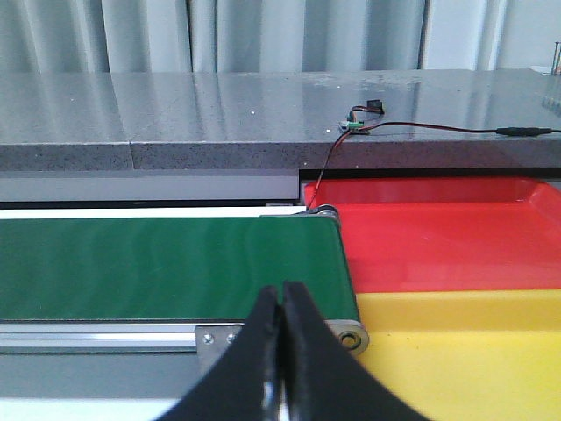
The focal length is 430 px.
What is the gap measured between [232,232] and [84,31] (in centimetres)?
99.6

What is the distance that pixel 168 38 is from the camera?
1.083 metres

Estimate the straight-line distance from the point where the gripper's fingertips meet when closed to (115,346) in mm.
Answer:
223

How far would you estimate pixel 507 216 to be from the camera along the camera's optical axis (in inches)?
22.11

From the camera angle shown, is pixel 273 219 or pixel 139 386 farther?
pixel 273 219

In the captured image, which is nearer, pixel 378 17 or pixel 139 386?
pixel 139 386

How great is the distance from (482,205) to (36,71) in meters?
1.198

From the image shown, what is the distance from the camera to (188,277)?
334 mm

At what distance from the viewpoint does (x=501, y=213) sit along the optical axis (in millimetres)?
567

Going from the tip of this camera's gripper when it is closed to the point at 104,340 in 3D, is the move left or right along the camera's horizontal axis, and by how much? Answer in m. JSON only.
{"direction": "left", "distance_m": 0.120}

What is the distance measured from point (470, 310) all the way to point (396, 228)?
7.09 inches

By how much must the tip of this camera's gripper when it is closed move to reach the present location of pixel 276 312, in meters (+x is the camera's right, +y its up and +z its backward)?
(-0.003, 0.007, 0.021)

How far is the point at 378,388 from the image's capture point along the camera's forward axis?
0.224 feet

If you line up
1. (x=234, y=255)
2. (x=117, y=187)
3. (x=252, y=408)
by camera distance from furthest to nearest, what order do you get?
(x=117, y=187) → (x=234, y=255) → (x=252, y=408)

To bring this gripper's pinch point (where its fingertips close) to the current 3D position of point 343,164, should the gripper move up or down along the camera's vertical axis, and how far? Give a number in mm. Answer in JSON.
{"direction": "up", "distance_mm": 79}

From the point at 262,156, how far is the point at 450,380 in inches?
13.52

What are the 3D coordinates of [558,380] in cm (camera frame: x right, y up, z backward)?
(20.8, -13.3, -32.0)

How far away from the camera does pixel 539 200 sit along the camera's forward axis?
0.567m

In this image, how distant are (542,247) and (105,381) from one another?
18.34 inches

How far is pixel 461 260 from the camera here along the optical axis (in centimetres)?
46.9

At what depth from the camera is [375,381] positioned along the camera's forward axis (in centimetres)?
7.1

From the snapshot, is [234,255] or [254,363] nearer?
[254,363]

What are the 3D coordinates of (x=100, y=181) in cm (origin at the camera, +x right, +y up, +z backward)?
(-24.4, 2.5, -59.8)

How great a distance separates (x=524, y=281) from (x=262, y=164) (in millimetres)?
326

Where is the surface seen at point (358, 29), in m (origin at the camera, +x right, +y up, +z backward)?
(0.200, 0.421, -1.072)

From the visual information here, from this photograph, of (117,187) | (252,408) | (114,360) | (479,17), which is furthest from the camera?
(479,17)

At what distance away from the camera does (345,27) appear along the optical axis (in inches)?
42.32
